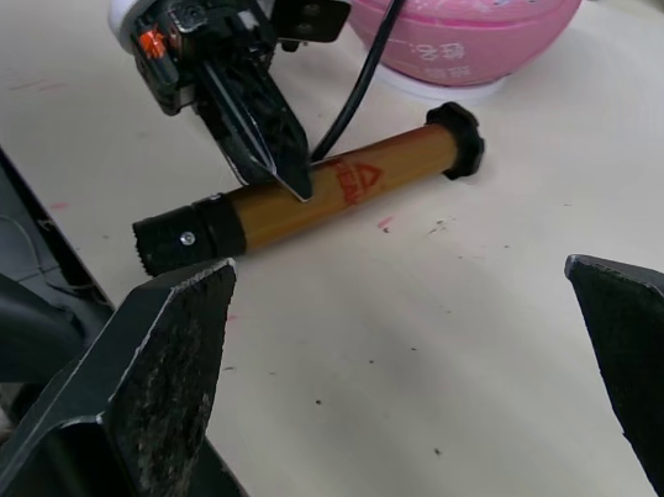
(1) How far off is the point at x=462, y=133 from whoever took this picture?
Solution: It's roughly 26.9 cm from the lens.
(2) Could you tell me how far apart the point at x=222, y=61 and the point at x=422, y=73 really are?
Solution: I'd say 15.4 cm.
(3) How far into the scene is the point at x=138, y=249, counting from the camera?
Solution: Around 20.4 cm.
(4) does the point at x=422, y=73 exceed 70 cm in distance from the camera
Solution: No
